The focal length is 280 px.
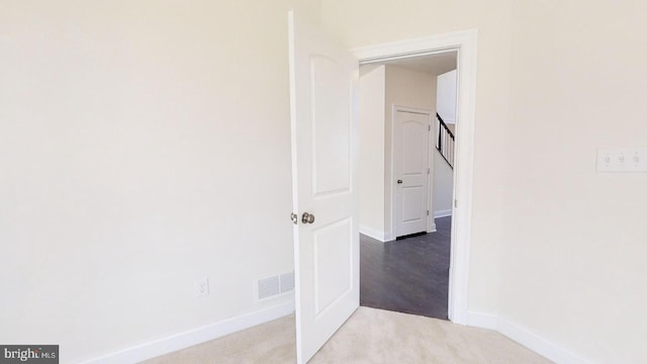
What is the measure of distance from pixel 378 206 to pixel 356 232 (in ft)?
7.14

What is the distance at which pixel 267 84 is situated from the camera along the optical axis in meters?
2.08

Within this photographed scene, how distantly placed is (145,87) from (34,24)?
1.69ft

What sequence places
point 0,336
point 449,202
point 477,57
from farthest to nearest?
point 449,202 > point 477,57 > point 0,336

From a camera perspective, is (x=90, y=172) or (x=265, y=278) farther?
(x=265, y=278)

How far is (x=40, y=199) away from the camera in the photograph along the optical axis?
143 centimetres

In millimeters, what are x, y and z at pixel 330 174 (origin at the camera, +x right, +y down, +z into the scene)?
(44, -51, 1867)

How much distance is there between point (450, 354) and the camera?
68.9 inches

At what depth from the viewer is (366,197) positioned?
4547 mm

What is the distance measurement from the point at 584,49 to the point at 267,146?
2.01 metres

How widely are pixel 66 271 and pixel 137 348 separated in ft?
2.05

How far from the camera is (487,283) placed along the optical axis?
2025 millimetres

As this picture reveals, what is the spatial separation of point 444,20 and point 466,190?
124 cm

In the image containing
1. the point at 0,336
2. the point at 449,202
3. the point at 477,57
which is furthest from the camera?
the point at 449,202

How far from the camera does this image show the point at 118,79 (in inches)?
62.1

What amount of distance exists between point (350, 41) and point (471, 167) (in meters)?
1.38

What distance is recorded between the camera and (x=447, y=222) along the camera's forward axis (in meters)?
5.44

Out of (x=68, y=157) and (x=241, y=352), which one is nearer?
(x=68, y=157)

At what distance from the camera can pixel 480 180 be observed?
2002 mm

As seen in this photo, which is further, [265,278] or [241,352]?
[265,278]

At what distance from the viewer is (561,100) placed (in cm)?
165

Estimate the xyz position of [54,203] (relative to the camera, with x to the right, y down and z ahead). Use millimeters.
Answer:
(-1421, 115, 1462)

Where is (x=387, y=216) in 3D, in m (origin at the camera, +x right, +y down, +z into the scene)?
(0.99, 0.54, 4.28)
